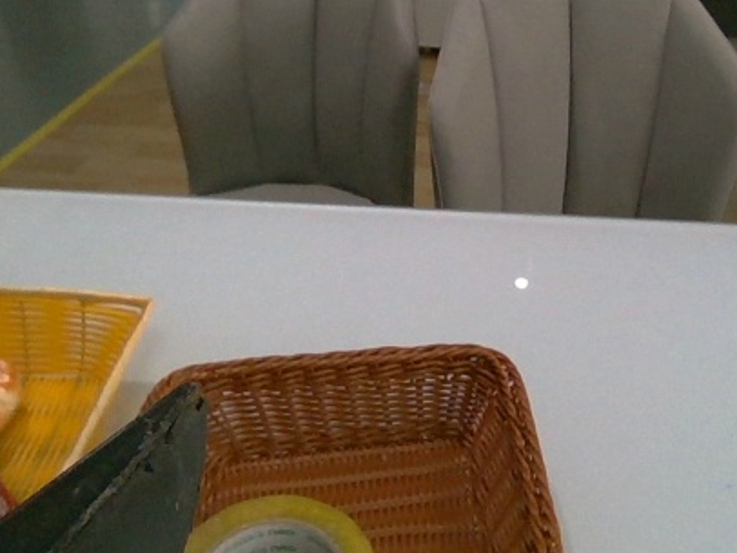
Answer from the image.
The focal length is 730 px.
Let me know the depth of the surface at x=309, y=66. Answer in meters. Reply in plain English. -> The z-distance from the camera to the surface at x=309, y=66 is 1.161m.
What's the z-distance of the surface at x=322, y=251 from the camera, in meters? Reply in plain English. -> The camera is separated from the surface at x=322, y=251 by 0.775m.
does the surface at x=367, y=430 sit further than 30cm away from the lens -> yep
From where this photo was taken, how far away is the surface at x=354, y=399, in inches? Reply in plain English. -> Relative to the camera, the surface at x=354, y=399 sits at a depth of 20.2in.
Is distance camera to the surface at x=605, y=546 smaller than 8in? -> nope
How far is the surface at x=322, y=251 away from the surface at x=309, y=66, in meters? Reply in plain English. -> The straight-line distance between the surface at x=322, y=251 and the surface at x=309, y=66 is 0.497m.
